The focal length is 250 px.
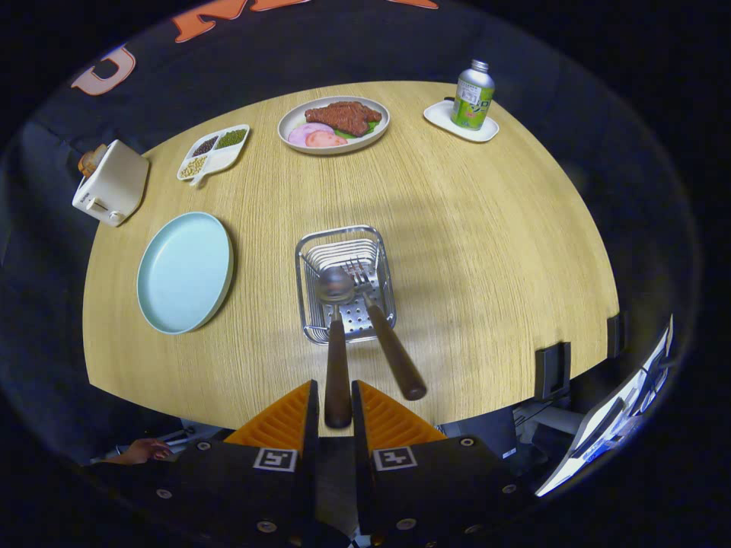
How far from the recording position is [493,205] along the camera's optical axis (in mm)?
306

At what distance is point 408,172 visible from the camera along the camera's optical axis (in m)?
0.332

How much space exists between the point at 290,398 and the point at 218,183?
1.430 feet

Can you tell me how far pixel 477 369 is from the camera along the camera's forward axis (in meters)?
0.249

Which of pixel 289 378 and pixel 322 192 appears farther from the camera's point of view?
pixel 322 192

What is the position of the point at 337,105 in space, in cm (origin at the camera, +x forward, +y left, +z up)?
(36.6, 3.8, 36.7)

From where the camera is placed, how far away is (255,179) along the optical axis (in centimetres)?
36.0

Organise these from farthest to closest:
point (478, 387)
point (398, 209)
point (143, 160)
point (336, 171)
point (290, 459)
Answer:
1. point (143, 160)
2. point (336, 171)
3. point (398, 209)
4. point (478, 387)
5. point (290, 459)

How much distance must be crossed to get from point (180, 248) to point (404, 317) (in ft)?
1.187

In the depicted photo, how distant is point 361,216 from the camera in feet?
1.036

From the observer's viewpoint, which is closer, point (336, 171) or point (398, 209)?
point (398, 209)

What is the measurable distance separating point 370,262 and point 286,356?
161 mm

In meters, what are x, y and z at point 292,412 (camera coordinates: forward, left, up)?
(0.096, 0.032, -0.074)

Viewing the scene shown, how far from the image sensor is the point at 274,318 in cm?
28.8

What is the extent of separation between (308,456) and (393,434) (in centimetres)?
3.5

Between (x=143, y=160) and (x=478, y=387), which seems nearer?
(x=478, y=387)

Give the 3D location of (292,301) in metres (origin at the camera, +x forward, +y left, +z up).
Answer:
(0.292, 0.089, -0.039)

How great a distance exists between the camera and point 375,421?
3.59 inches

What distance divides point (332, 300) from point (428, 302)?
4.27 inches

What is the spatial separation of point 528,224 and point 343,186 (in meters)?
0.273

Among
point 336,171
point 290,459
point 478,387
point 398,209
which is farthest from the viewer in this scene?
point 336,171

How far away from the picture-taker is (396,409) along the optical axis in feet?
0.331

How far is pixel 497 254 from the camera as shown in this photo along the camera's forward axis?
286 mm
